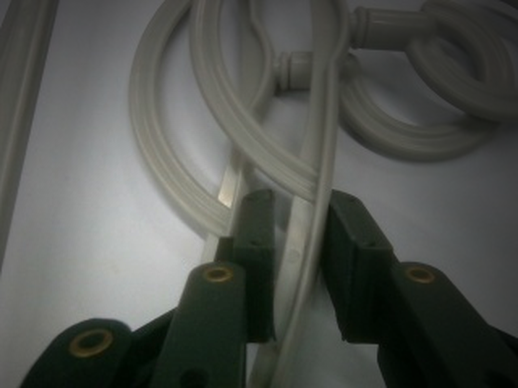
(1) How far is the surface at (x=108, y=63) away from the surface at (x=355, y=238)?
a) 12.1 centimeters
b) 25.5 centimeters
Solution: a
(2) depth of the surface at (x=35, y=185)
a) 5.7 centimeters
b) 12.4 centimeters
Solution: b
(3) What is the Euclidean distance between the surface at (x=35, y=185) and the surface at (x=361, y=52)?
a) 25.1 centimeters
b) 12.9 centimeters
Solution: b
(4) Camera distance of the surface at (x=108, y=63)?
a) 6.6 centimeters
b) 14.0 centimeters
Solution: b
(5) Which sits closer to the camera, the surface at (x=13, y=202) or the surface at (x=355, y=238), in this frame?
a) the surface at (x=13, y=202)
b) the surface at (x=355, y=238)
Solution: b
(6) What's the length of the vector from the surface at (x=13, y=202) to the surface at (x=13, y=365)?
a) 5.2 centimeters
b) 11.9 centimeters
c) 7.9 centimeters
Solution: a
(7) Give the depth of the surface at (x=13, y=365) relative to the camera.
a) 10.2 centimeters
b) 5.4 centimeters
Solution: a
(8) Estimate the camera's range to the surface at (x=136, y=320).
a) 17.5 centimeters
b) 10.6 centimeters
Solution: b
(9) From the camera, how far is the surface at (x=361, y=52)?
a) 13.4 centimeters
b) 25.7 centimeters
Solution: a
